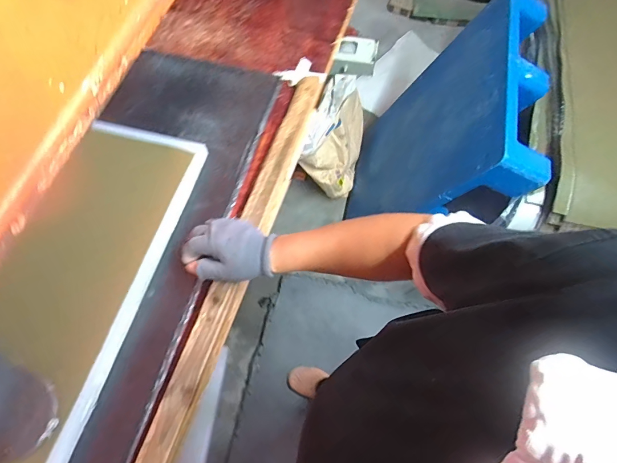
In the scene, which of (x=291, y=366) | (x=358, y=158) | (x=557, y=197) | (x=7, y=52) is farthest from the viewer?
(x=358, y=158)

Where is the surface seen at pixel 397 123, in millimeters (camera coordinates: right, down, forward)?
(322, -393, 1363)

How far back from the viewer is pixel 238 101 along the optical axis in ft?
2.12

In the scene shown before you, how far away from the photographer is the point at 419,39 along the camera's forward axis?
1869mm

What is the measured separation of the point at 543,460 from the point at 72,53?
1.812 ft

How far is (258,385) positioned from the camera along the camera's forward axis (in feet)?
4.28

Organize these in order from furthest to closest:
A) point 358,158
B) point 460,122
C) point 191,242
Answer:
point 358,158 → point 460,122 → point 191,242

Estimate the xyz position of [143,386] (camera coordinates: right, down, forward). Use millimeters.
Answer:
(-220, 207, 503)

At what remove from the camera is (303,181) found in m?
1.54

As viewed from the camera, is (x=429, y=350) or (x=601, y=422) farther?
(x=429, y=350)

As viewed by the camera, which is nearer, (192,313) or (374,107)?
(192,313)

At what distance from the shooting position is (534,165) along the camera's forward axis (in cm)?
79.8

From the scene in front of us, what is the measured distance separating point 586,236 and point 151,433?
46.2 centimetres

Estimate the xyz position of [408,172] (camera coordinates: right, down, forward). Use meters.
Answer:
(0.299, -0.178, 1.131)

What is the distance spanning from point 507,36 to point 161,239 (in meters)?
0.95

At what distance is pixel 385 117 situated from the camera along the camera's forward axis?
148.3cm

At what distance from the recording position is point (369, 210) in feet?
4.30

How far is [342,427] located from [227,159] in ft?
1.47

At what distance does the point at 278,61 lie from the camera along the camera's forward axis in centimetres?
70.0

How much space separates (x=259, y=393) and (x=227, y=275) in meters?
0.97

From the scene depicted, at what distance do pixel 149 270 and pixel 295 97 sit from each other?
0.37 metres

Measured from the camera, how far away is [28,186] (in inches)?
15.93

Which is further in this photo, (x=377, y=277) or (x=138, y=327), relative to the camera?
(x=138, y=327)
